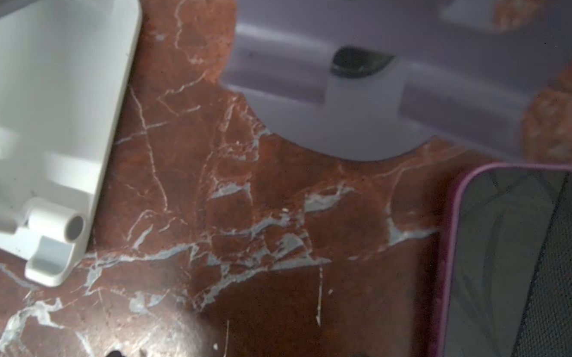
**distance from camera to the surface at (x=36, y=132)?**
0.106 m

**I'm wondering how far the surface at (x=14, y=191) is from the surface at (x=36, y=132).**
0.025 m

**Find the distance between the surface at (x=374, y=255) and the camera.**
0.111 m

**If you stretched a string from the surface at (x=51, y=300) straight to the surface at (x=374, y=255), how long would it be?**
0.136 m

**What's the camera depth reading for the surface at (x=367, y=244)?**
0.111 m

